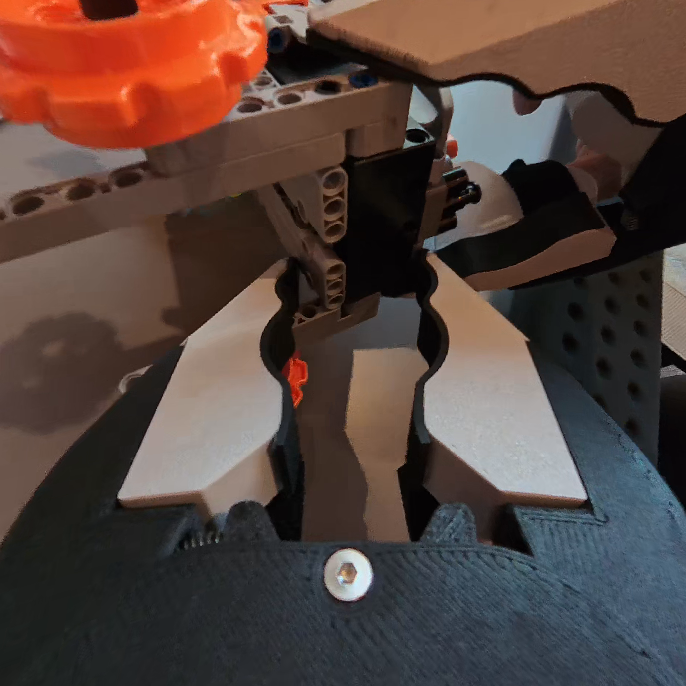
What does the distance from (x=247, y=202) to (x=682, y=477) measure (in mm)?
305

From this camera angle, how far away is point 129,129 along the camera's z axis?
52 mm

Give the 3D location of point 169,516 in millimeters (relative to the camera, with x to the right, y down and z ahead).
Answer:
(-26, 25, 66)

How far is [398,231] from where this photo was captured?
0.114 m

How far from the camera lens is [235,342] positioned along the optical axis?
9.5 centimetres

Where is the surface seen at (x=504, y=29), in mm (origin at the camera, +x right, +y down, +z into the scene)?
(31, -60, 69)

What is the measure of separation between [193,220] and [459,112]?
203 millimetres

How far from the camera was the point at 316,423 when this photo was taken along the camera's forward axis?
0.174 m

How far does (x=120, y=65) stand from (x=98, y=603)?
66mm

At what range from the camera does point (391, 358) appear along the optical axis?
0.194 metres

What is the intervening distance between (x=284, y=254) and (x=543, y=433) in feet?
0.477

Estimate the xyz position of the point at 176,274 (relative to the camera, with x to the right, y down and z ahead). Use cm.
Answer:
(-7.0, -3.0, 17.0)

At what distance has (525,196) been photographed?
0.151 m

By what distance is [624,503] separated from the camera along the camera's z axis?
0.206 feet

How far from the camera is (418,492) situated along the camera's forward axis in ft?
0.584

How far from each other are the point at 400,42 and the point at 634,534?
0.299 ft

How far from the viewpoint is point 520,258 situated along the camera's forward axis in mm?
141

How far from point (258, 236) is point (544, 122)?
0.261 m
